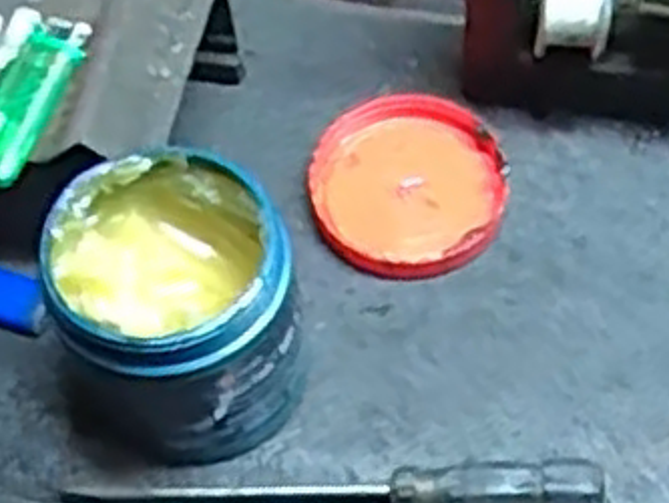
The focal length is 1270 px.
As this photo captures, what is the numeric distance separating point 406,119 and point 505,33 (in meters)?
0.066

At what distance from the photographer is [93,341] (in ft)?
1.509

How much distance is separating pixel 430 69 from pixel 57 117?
19.8 centimetres

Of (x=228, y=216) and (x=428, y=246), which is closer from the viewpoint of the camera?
(x=228, y=216)

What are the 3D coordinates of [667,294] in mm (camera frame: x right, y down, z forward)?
(152, 20, 567)

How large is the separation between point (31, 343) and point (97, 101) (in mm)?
117

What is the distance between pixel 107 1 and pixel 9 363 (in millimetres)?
164

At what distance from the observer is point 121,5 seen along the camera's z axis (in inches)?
21.97

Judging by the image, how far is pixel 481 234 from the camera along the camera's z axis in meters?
0.574

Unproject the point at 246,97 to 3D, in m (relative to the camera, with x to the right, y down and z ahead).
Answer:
(-0.043, -0.076, 0.639)

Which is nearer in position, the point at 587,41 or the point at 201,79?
the point at 587,41

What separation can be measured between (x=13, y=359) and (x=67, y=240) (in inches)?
4.29

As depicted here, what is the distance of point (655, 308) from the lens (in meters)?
0.565

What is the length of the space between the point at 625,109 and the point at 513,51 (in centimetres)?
6.6

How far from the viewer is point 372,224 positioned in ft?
1.935

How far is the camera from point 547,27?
21.53 inches

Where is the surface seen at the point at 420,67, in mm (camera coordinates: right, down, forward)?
(44, -92, 640)

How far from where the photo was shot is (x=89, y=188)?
19.15 inches

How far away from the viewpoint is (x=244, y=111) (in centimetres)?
63.8

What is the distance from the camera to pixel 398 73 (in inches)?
24.82
